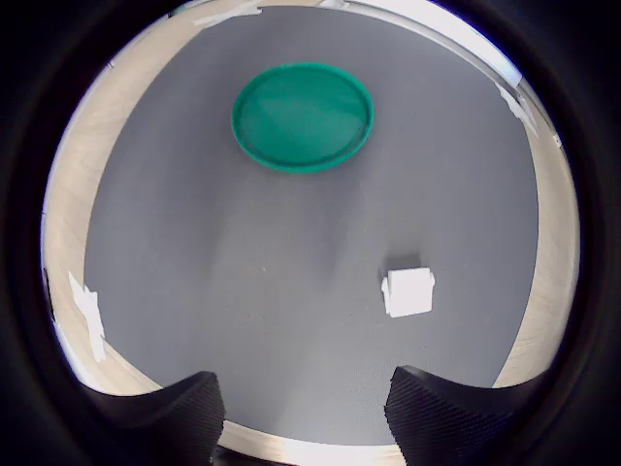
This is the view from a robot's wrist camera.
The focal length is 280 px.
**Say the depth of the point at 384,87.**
0.154 metres.

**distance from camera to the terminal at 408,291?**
0.130 metres.

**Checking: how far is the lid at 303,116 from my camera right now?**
0.147 metres.

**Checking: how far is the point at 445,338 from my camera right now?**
0.143 metres.

